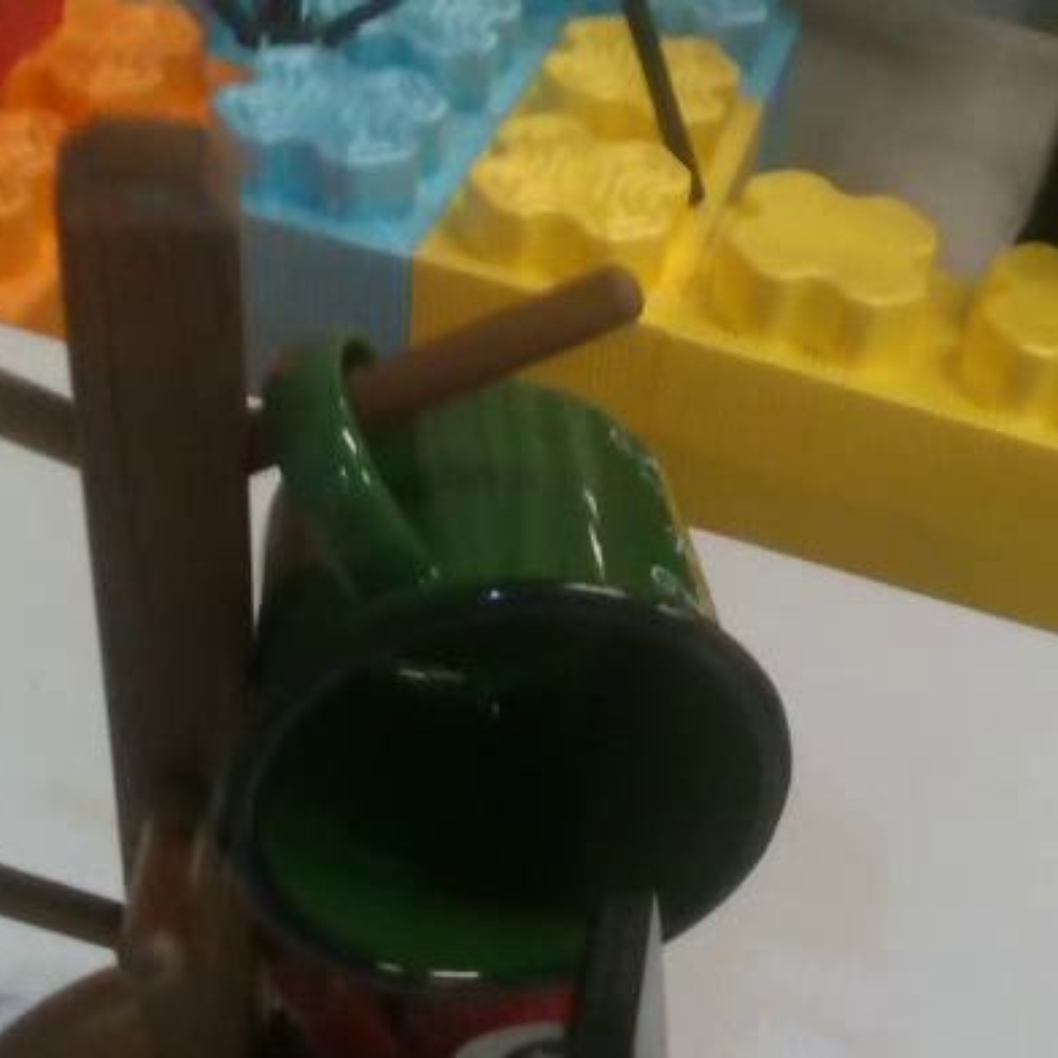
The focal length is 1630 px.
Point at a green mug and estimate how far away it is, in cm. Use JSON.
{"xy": [514, 727], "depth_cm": 33.3}
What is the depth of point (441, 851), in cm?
30.3
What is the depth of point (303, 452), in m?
0.229
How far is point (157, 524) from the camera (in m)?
0.239
